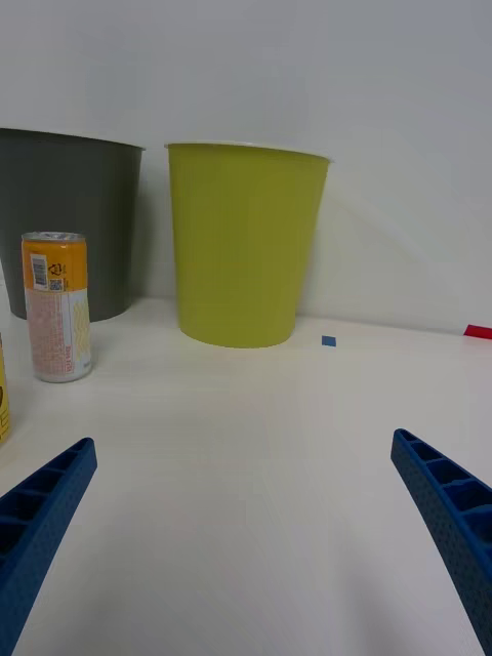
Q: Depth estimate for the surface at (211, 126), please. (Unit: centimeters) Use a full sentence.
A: The camera sees the surface at (211, 126) at a depth of 57.0 centimeters.
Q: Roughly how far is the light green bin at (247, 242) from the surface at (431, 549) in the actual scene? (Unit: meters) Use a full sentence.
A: The distance from the light green bin at (247, 242) to the surface at (431, 549) is 0.330 meters.
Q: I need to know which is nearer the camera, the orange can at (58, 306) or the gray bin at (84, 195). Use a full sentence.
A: Between the orange can at (58, 306) and the gray bin at (84, 195), the one more in the foreground is the orange can.
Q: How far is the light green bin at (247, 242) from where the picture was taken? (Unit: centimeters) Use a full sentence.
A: Seen from the camera, the light green bin at (247, 242) lies at a depth of 45.0 centimeters.
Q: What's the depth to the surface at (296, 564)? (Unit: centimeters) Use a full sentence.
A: Measured from the camera, the surface at (296, 564) is 21.7 centimeters away.
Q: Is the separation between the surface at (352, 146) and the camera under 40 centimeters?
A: nope
